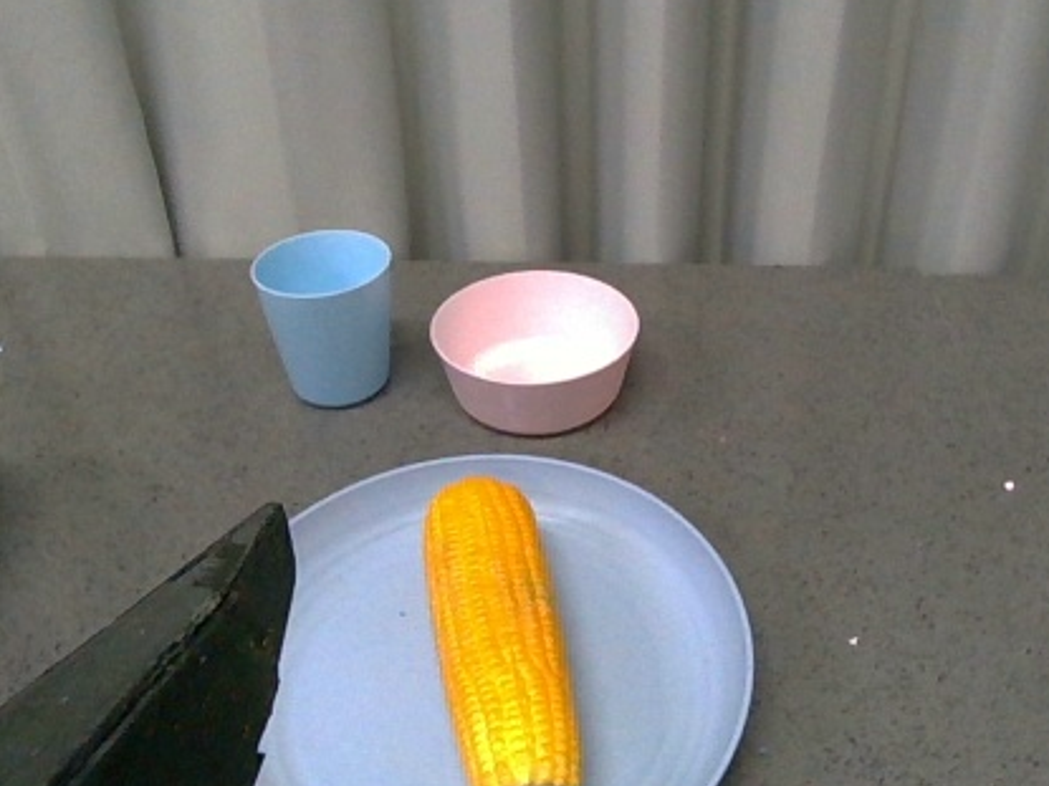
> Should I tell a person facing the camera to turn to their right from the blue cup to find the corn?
no
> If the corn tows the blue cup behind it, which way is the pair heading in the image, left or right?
right
